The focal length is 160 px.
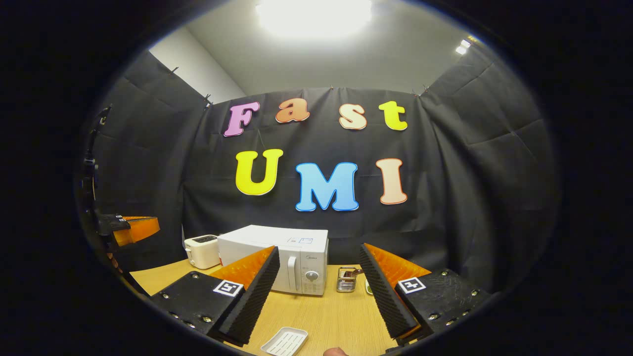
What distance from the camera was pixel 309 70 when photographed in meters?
1.769

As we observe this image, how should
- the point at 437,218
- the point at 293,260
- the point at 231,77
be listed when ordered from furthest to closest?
the point at 231,77, the point at 437,218, the point at 293,260

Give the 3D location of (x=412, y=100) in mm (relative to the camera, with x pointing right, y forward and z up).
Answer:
(745, 936, 725)

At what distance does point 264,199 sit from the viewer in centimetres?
87.8

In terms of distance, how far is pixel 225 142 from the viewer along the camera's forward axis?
3.147 ft

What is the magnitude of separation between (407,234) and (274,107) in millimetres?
1286

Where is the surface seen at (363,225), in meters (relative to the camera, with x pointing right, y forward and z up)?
(0.248, 0.822, -0.276)

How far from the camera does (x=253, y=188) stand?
88.7cm

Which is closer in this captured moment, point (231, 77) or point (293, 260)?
point (293, 260)

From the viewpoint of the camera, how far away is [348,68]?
1673 millimetres

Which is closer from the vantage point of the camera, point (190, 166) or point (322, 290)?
point (322, 290)

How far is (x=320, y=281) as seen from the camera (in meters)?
0.435

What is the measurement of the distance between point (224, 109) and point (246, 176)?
0.748 m

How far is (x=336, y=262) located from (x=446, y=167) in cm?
90.0

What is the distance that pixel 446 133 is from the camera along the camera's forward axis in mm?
693

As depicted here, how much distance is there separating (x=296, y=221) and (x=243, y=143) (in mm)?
674

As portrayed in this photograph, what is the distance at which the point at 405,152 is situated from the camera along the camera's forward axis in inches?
34.30
